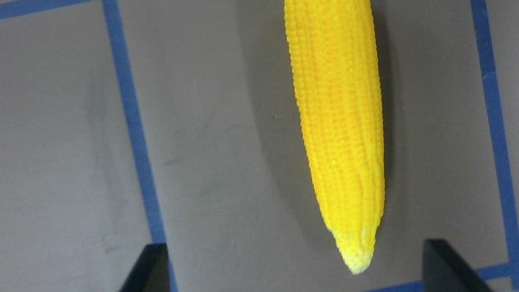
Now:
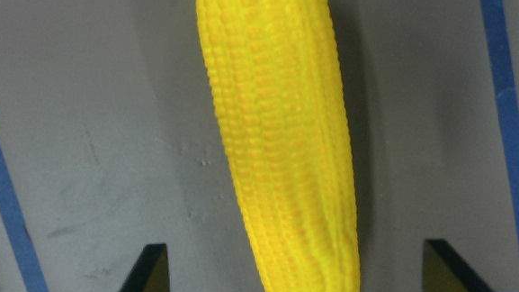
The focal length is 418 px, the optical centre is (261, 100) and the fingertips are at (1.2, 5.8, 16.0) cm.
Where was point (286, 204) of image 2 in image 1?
[340, 132]
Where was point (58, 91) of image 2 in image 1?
[181, 62]
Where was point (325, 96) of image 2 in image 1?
[368, 64]
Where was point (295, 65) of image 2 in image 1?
[351, 42]
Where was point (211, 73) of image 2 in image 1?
[294, 48]
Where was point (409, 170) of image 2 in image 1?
[420, 128]
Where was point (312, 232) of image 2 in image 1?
[356, 152]
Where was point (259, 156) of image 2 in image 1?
[324, 100]
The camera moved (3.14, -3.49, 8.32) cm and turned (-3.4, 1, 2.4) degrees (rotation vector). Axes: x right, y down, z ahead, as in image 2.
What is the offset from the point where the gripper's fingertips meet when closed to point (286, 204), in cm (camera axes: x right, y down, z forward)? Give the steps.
Same point in image 1: (340, 132)
Lens distortion: small
Without the rotation = (340, 132) rotated by (3.4, -1, -2.4) degrees = (333, 104)
Parallax in y = 104 - 204 = -100 px
Pixels from centre = 104 - 100 = 4 px
Depth = (focal length * move down - pixels from centre * move ahead) / parallax = (418 * (-3.49) - 4 * 8.32) / (-100) = (-1458.82 - 33.28) / (-100) = -1492.1 / (-100) = 14.9 cm
Right of the camera = (x - centre x) * depth / focal length = (286 - 261) * 14.9 / 418 = 0.9 cm
Down from the camera = (y - centre y) * depth / focal length = (204 - 100) * 14.9 / 418 = 3.7 cm
Offset = (right, down, depth) - fingertips = (0.9, 3.7, 14.9) - (1.2, 5.8, 16.0) = (-0.3, -2.1, -1.1) cm
Between the fingers? no
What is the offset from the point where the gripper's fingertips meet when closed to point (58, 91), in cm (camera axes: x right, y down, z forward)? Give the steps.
Same point in image 1: (181, 62)
Lens distortion: small
Without the rotation = (181, 62) rotated by (3.4, -1, -2.4) degrees = (171, 40)
Parallax in x = 171 - 58 = 113 px
Pixels from centre = 171 - 261 = -90 px
Depth = (focal length * move right - pixels from centre * move ahead) / parallax = (418 * 3.14 - (-90) * 8.32) / 113 = (1312.52 - (-748.8)) / 113 = 2061.32 / 113 = 18.2 cm
Right of the camera = (x - centre x) * depth / focal length = (58 - 261) * 18.2 / 418 = -8.8 cm
Down from the camera = (y - centre y) * depth / focal length = (91 - 100) * 18.2 / 418 = -0.4 cm
Offset = (right, down, depth) - fingertips = (-8.8, -0.4, 18.2) - (1.2, 5.8, 16.0) = (-10.0, -6.2, 2.2) cm
Between the fingers? no
